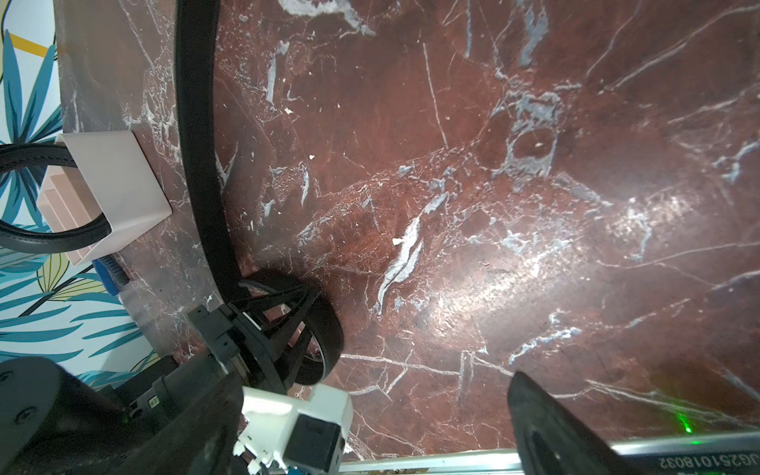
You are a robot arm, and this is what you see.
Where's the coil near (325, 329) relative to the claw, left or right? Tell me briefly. Left.
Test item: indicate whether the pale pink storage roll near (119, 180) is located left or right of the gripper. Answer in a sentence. I'd say left.
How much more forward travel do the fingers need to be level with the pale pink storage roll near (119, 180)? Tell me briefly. Around 26.8 cm to go.
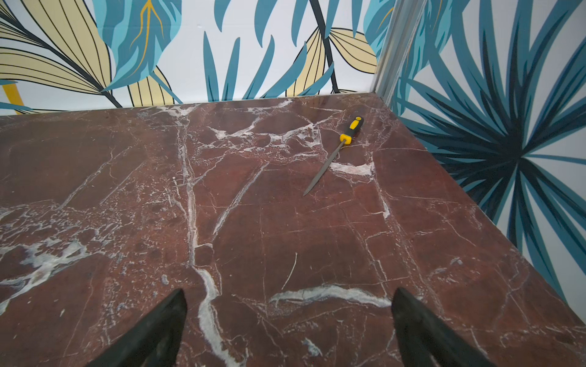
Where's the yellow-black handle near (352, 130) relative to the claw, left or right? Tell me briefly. Right.
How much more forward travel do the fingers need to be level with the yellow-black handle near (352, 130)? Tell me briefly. Around 25.3 cm to go.
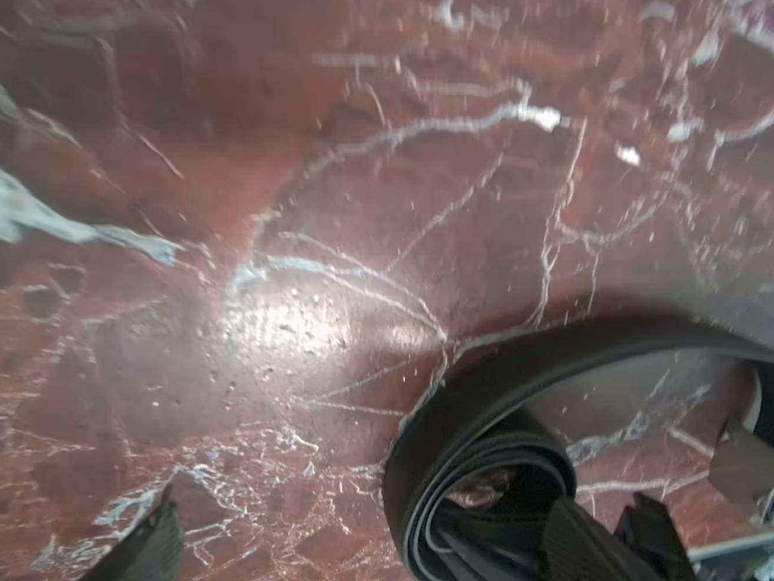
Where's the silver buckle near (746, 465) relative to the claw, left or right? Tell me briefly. Right.
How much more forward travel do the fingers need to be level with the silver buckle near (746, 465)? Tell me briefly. Around 13.9 cm to go.
